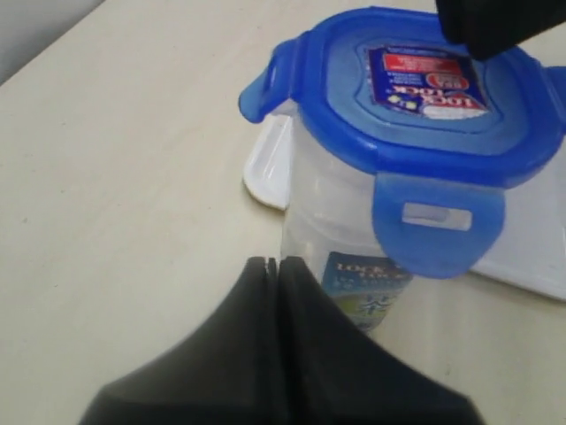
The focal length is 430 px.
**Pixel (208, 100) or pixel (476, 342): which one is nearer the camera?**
pixel (476, 342)

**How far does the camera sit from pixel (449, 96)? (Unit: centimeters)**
13.9 cm

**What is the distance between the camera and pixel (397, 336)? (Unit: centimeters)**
27.1 cm

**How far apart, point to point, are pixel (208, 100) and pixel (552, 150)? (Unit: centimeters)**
30.8 cm

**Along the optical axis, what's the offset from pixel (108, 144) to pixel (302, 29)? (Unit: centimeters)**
12.2 cm

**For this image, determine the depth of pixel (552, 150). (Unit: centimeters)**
12.5 cm

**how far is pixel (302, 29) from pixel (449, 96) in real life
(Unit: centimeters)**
36.3 cm

